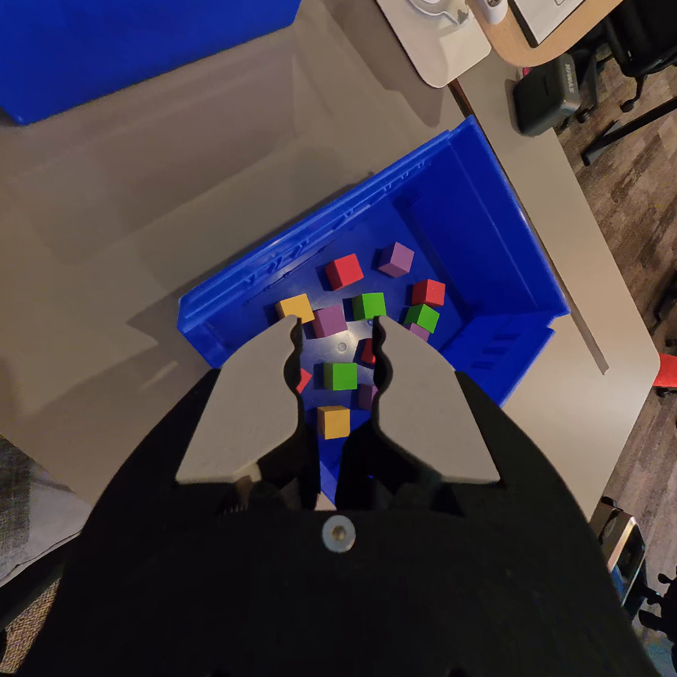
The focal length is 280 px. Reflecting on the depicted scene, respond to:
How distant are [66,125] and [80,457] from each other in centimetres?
25.0

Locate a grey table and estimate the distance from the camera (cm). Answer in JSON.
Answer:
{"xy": [183, 183], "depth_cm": 24.5}

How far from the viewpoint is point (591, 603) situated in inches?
1.79

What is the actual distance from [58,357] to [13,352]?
0.025 meters

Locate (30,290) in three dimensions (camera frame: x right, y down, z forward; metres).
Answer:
(-0.220, -0.034, 0.203)

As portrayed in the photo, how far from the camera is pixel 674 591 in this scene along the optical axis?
4.236 feet

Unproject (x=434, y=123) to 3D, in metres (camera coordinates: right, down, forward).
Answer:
(0.123, -0.275, 0.363)

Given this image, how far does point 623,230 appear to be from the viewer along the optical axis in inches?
75.77

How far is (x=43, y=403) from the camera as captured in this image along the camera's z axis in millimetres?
203

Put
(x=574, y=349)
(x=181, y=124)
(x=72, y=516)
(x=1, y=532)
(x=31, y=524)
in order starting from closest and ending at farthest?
(x=181, y=124) < (x=1, y=532) < (x=31, y=524) < (x=72, y=516) < (x=574, y=349)

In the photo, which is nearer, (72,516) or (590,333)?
(72,516)

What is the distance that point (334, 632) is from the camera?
1.56 inches

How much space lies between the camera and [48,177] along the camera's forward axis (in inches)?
8.24

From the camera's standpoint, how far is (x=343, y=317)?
27.0 cm

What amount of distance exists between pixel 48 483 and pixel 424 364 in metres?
0.429

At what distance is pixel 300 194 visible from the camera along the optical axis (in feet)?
0.944
